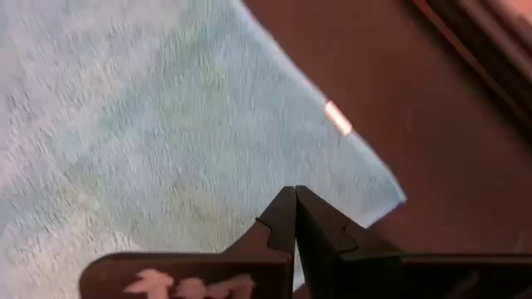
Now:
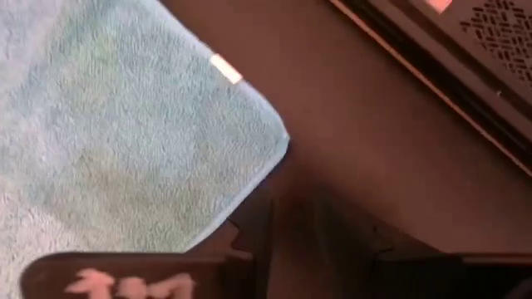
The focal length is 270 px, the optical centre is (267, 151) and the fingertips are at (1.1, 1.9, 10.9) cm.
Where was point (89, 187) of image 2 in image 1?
[179, 218]
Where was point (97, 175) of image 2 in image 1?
[190, 206]
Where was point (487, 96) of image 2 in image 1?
out of view
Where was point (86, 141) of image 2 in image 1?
[181, 170]
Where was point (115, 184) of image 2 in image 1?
[208, 218]
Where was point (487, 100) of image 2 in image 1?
out of view
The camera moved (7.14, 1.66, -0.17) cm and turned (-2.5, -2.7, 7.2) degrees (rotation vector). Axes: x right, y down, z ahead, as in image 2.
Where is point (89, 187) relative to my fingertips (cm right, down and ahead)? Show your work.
In image 1: (179, 218)
Lens distortion: small
Corrected for the turn = (179, 218) rotated by (2.5, 2.7, -7.2) degrees = (202, 214)
Parallax in x = 202 - 89 = 113 px
Pixels from centre = 202 - 267 = -65 px
Depth = (focal length * move right - pixels from centre * move ahead) / parallax = (270 * 7.14 - (-65) * (-0.17)) / 113 = (1927.8 - 11.05) / 113 = 1916.75 / 113 = 17.0 cm
Right of the camera = (x - centre x) * depth / focal length = (89 - 267) * 17.0 / 270 = -11.2 cm
Down from the camera = (y - centre y) * depth / focal length = (187 - 151) * 17.0 / 270 = 2.3 cm
From the fingertips = (right, down, depth) - fingertips = (-11.2, 2.3, 17.0) - (1.1, 1.9, 10.9) = (-12.3, 0.4, 6.1) cm
Between the fingers? no
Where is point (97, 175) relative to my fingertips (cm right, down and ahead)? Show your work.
In image 1: (190, 206)
Lens distortion: small
Corrected for the turn = (190, 206) rotated by (2.5, 2.7, -7.2) degrees = (211, 202)
Parallax in x = 211 - 97 = 114 px
Pixels from centre = 211 - 267 = -56 px
Depth = (focal length * move right - pixels from centre * move ahead) / parallax = (270 * 7.14 - (-56) * (-0.17)) / 114 = (1927.8 - 9.52) / 114 = 1918.28 / 114 = 16.8 cm
Right of the camera = (x - centre x) * depth / focal length = (97 - 267) * 16.8 / 270 = -10.6 cm
Down from the camera = (y - centre y) * depth / focal length = (175 - 151) * 16.8 / 270 = 1.5 cm
From the fingertips = (right, down, depth) - fingertips = (-10.6, 1.5, 16.8) - (1.1, 1.9, 10.9) = (-11.7, -0.4, 5.9) cm
Between the fingers? no
